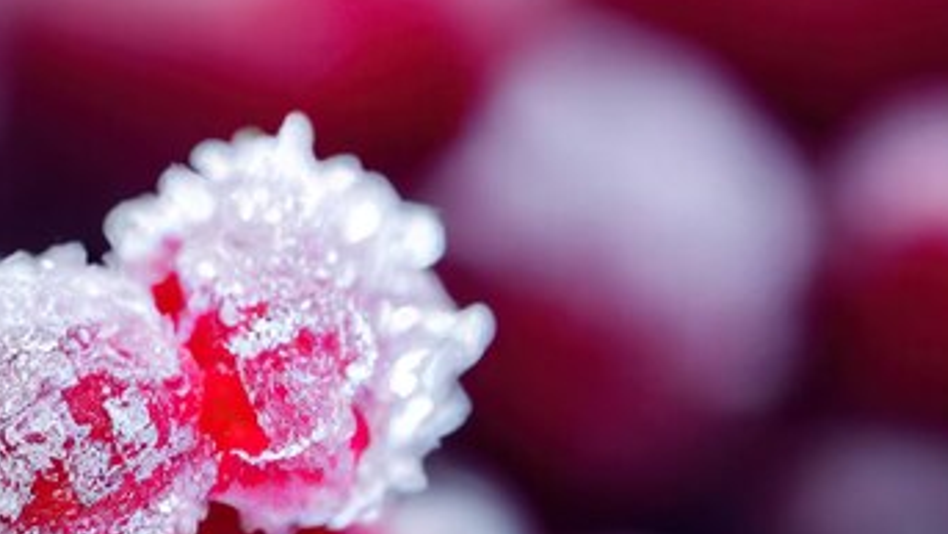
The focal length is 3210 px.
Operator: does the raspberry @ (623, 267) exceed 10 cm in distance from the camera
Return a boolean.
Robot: true
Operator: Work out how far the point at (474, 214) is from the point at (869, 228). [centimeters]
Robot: 2.0
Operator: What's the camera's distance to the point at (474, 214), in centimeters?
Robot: 14.0
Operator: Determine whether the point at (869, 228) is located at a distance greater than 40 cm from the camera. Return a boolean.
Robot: false
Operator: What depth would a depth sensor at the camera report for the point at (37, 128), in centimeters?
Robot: 14.3
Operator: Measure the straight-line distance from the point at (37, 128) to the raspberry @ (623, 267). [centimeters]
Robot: 2.7
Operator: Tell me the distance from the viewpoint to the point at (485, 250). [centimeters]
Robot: 14.0
